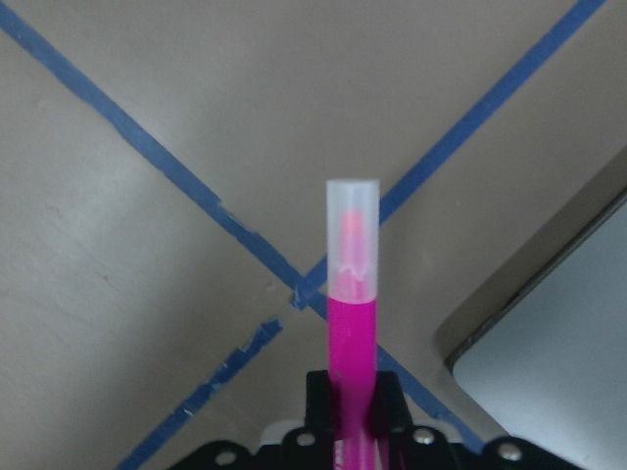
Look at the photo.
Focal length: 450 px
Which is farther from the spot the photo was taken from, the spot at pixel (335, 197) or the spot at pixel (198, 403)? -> It's the spot at pixel (198, 403).
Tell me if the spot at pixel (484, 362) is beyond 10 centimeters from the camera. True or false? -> true
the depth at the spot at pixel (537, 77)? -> It's 22.5 centimeters away.
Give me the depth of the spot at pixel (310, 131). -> About 22.4 centimeters.
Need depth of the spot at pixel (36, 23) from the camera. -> It's about 21.1 centimeters away.
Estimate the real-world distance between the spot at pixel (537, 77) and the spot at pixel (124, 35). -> About 20.1 centimeters, straight-line.
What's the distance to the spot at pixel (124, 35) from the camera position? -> 21.4 centimeters, roughly.
